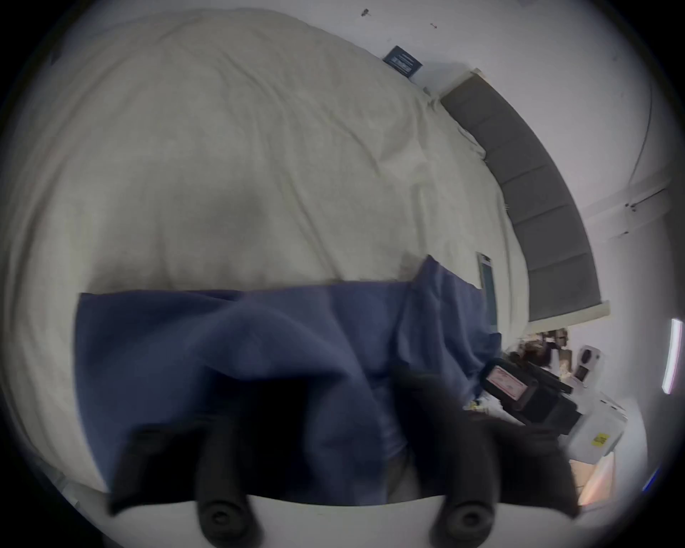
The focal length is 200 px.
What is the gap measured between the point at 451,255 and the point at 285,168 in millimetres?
249

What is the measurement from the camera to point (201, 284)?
102 millimetres

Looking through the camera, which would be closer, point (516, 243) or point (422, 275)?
point (422, 275)

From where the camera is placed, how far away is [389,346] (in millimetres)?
151

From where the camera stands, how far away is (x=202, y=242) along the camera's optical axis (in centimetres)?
10.7

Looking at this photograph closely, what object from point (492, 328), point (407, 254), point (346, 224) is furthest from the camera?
point (492, 328)

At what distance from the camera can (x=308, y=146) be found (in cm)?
16.9

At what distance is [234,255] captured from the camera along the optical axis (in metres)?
0.118

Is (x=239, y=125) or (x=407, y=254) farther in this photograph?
(x=407, y=254)

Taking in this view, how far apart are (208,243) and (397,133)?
12.44 inches

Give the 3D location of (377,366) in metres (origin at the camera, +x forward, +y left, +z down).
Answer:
(0.141, -0.026, 0.069)

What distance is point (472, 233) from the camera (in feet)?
1.134

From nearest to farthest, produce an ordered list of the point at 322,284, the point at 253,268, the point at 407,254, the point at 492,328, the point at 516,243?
the point at 253,268 < the point at 322,284 < the point at 407,254 < the point at 492,328 < the point at 516,243

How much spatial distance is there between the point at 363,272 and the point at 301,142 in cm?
13.7

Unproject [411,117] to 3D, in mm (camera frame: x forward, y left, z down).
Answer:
(334, -148, -338)

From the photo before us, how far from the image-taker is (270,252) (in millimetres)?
132

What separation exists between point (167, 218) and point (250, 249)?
0.062 meters

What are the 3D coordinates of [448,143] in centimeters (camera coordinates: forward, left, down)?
(42.0, -28.3, -35.0)

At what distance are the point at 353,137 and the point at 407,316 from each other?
0.211 meters

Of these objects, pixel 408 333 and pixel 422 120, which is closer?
pixel 408 333

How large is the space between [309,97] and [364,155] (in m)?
0.108

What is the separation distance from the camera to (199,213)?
10.8 cm

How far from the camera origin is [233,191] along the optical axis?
0.404 feet
